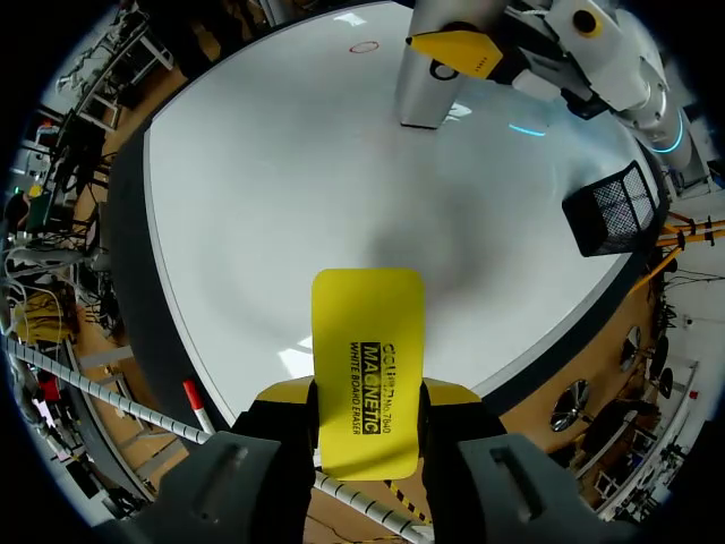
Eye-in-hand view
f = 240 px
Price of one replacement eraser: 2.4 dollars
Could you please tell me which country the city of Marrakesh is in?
Marrakesh is in Morocco.

For this image, determine the depth of the yellow eraser located at (x=368, y=368). (in centimetres)
9.2 cm

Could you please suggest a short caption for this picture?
Gripper holding a yellow whiteboard eraser

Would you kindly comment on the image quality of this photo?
The view has strong fisheye distortion with dark corners, and bright reflections show on the white surface.

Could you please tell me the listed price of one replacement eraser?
The listed price is 2.4 dollars.

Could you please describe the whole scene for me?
A gripper holds a yellow magnetic whiteboard eraser over a white surface with dark edging. Another robot arm and a black mesh container are at the upper right, and a red-capped marker lies near the lower left edge. Around the surface is a cluttered workspace with equipment and cables on a brown floor.

